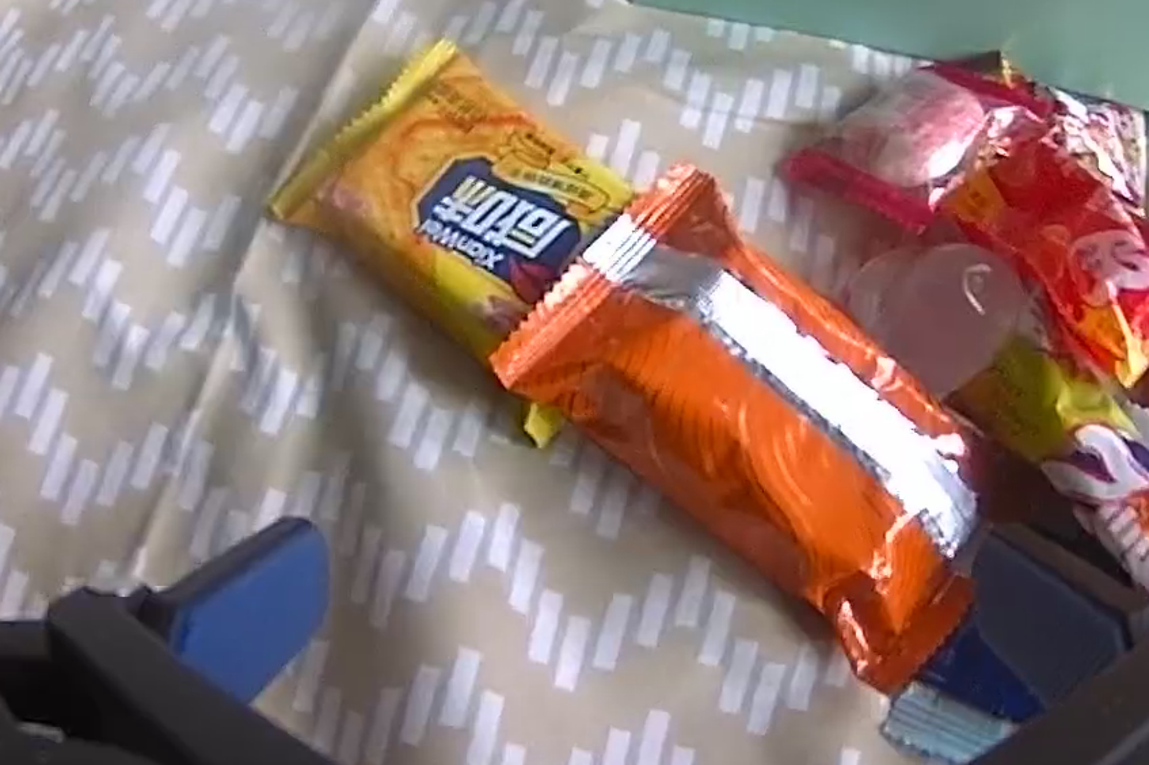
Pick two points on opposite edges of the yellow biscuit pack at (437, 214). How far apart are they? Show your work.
Real span: about 5.3 cm
Edge pixels: (386, 278), (522, 109)
Apparent span = sqrt((522 - 386)^2 + (278 - 109)^2) = 217 px
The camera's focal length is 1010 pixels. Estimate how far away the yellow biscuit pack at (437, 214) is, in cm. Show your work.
Distance = focal length * real span / apparent span = 1010 * 5.3 / 217 = 24.7 cm
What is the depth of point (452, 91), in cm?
24.6
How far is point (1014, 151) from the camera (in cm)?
24.9
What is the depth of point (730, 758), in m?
0.198
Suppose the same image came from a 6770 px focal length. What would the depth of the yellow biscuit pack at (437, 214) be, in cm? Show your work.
Distance = focal length * real span / apparent span = 6770 * 5.3 / 217 = 165.4 cm
